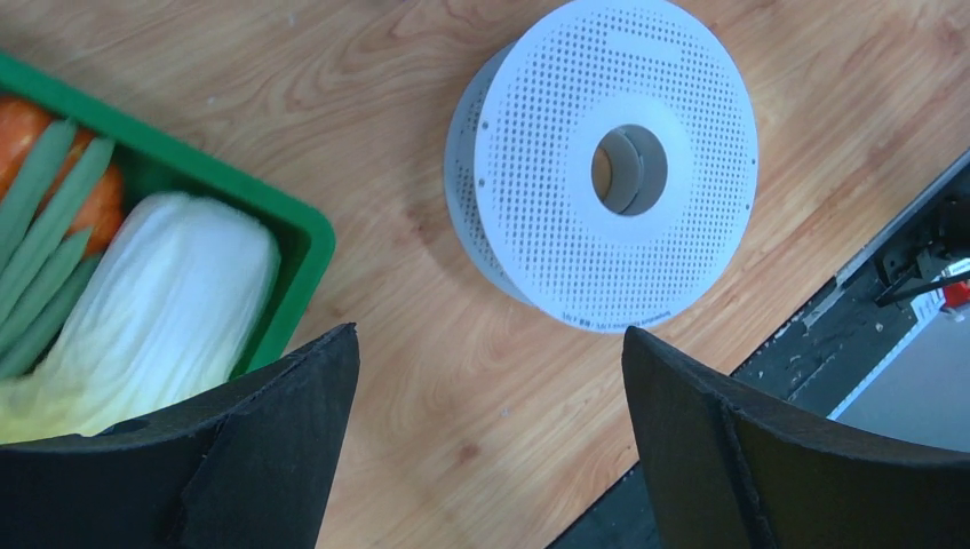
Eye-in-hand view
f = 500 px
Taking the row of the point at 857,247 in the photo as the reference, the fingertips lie below it.
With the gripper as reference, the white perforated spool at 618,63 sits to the right.
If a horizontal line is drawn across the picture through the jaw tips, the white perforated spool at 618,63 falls above it.
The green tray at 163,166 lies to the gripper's left.
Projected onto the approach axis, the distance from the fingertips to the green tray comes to 11.0 centimetres.
